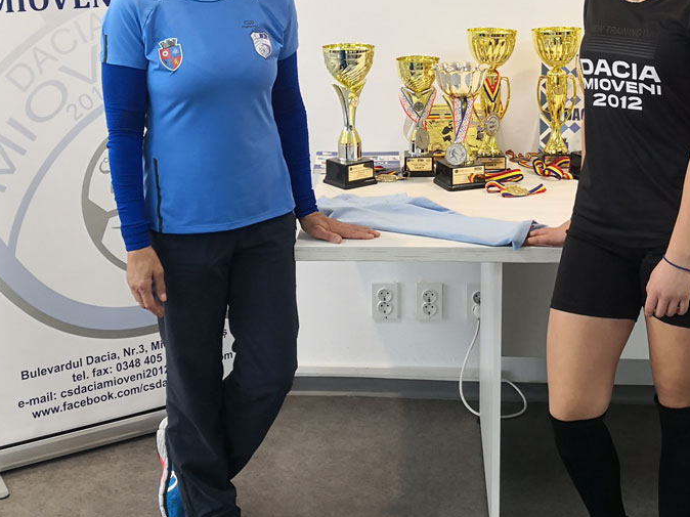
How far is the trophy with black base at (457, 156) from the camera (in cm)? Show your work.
Edges: (458, 62), (457, 190)
Physical size: about 36.2 cm
Size in pixels = sqrt((458 - 457)^2 + (190 - 62)^2) = 128 px
Focal length: about 1050 px
Distance = focal length * physical size / size in pixels = 1050 * 36.2 / 128 = 297.0 cm
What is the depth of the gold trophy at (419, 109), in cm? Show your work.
Edges: (417, 55), (417, 176)
Physical size: about 34.4 cm
Size in pixels = 176 - 55 = 121 px
Distance = focal length * physical size / size in pixels = 1050 * 34.4 / 121 = 298.5 cm
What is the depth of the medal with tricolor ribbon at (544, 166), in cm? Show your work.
Edges: (509, 160), (570, 161)
Physical size: about 17.4 cm
Size in pixels = sqrt((570 - 509)^2 + (161 - 160)^2) = 61 px
Distance = focal length * physical size / size in pixels = 1050 * 17.4 / 61 = 299.5 cm
